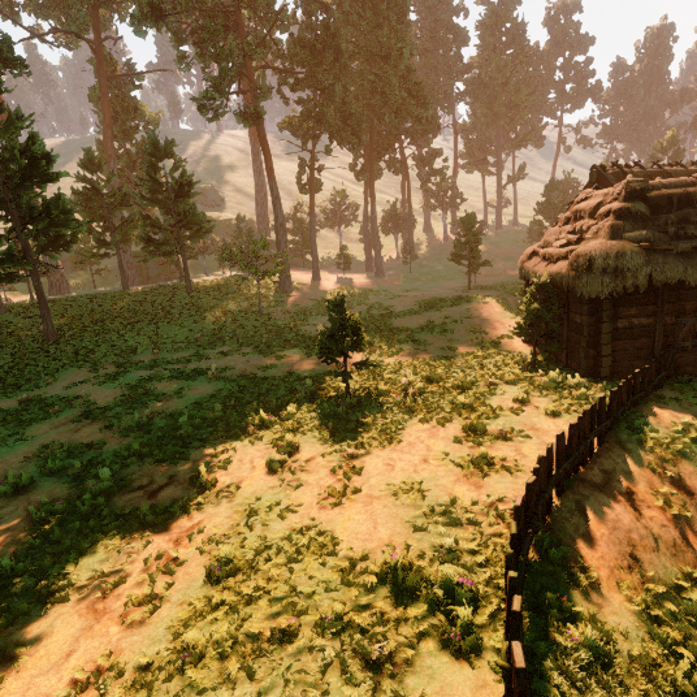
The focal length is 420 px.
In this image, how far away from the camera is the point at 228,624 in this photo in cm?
554

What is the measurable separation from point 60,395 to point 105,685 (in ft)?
49.7

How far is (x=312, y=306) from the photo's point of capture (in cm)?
3209

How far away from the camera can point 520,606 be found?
4007 millimetres

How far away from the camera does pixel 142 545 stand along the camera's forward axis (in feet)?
24.8

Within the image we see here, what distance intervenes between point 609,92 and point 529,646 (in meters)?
84.7

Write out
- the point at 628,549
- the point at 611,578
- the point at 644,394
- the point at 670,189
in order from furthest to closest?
the point at 670,189 → the point at 644,394 → the point at 628,549 → the point at 611,578

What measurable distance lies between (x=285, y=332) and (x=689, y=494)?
815 inches

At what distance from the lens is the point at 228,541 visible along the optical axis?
747cm

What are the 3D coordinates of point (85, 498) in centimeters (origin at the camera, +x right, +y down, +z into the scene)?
(-568, 324, 891)

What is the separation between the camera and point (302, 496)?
862cm

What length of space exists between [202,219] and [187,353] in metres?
12.4

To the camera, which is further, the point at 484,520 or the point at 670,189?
the point at 670,189

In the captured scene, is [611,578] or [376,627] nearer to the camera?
[376,627]

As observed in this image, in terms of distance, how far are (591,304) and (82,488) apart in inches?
605

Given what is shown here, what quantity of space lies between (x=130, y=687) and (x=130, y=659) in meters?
0.47

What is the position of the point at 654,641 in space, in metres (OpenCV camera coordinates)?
(4.07, 3.90, 5.55)

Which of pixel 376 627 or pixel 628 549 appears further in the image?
pixel 628 549

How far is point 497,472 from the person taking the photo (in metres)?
8.61

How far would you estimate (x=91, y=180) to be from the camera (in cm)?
3297

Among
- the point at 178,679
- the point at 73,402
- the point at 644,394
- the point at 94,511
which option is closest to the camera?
the point at 178,679

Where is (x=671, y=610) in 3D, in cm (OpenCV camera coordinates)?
(478, 388, 618)

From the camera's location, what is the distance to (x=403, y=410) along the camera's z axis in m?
12.2
